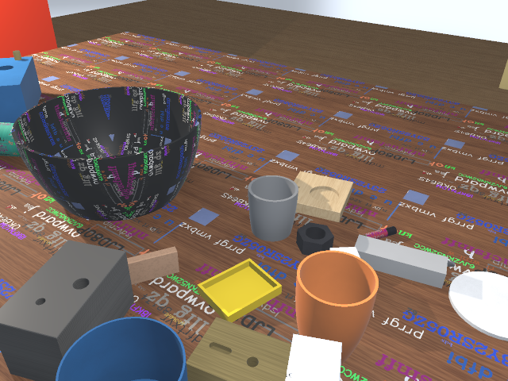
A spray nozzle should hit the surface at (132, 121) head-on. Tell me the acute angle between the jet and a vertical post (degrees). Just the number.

73

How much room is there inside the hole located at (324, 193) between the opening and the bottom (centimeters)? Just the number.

0.5

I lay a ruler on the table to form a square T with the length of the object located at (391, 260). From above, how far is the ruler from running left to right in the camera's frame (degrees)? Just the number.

67

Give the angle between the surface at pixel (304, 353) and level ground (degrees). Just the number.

0

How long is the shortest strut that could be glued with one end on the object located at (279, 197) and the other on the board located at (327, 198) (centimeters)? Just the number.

2.1

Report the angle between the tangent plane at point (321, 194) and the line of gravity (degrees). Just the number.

90

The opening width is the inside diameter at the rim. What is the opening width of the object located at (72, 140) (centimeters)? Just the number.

23.3

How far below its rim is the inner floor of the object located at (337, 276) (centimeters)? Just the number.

8.3

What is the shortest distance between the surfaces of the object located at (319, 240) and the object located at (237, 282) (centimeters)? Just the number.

6.2

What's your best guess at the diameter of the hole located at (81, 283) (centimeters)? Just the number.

1.4

